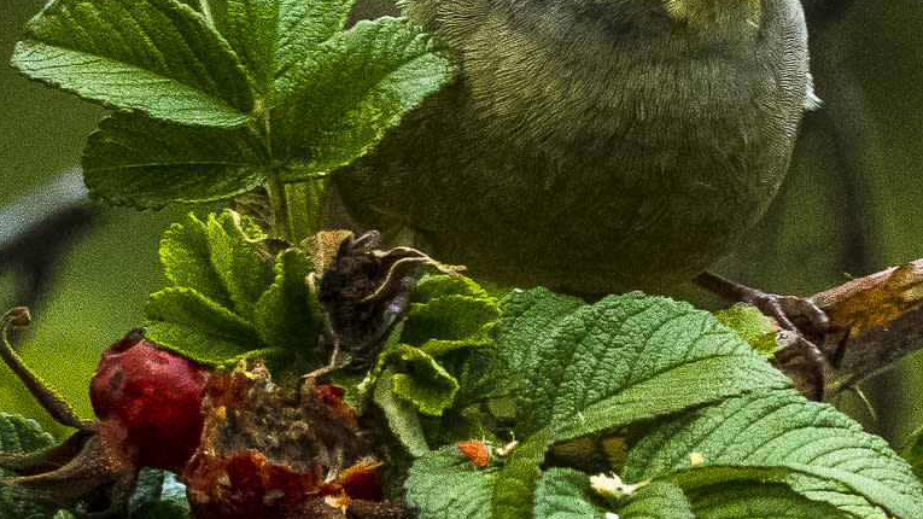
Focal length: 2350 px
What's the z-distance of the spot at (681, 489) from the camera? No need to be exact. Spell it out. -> thirty-nine centimetres
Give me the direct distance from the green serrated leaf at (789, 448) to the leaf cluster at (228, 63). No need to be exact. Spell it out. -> twelve centimetres
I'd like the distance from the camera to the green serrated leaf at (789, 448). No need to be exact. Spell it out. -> thirty-eight centimetres
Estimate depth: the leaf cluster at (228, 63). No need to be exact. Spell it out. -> forty-one centimetres
